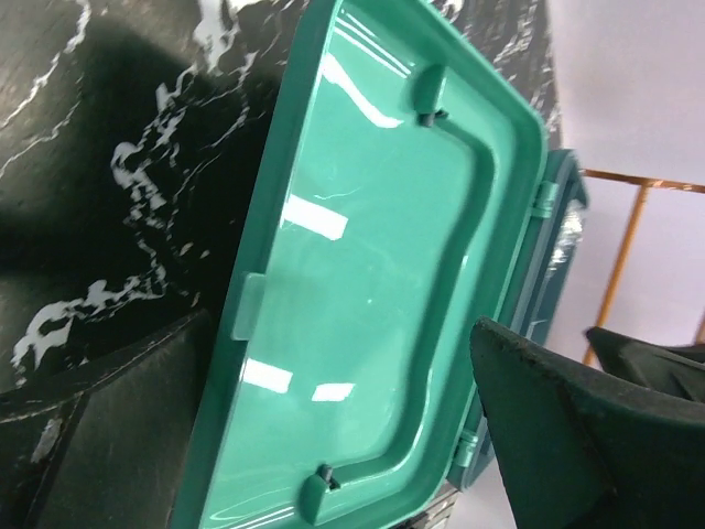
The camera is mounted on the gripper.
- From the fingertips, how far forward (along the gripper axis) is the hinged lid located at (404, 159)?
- Around 7.3 centimeters
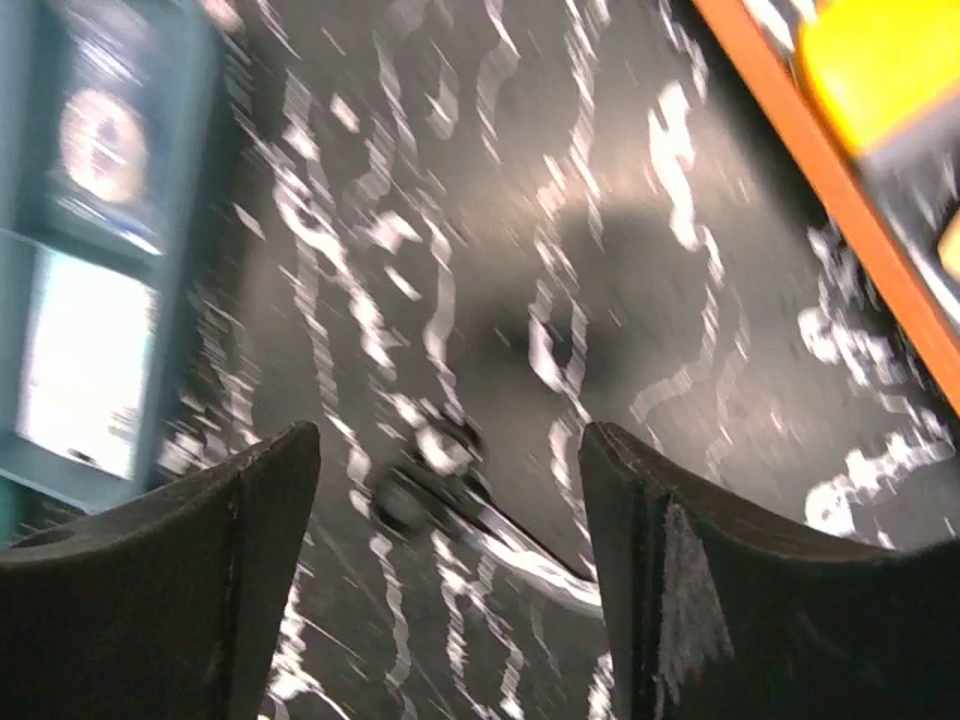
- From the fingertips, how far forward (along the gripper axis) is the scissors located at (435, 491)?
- Around 3.8 centimeters
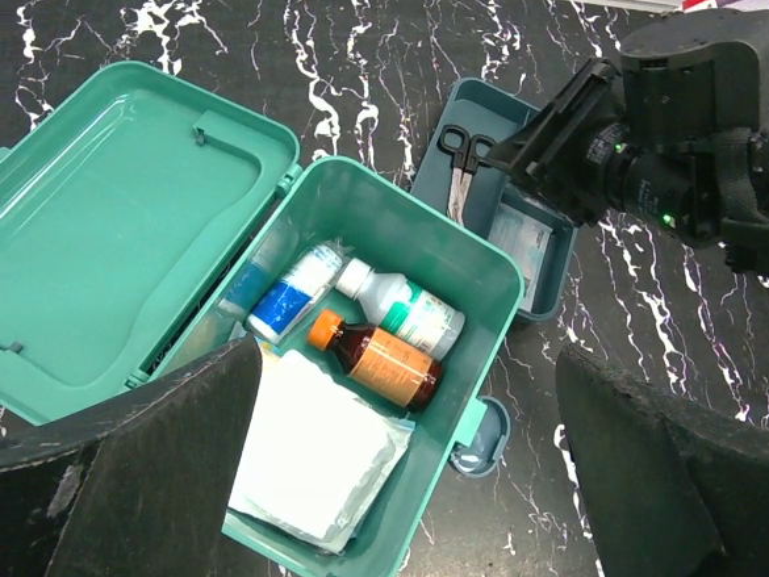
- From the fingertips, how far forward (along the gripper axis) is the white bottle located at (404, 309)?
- Around 15.3 centimeters
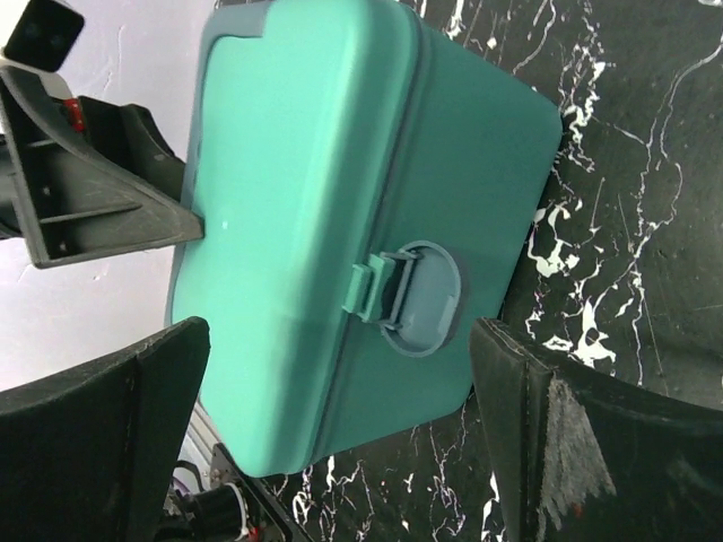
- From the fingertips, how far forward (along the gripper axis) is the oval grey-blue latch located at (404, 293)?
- Around 3.2 centimeters
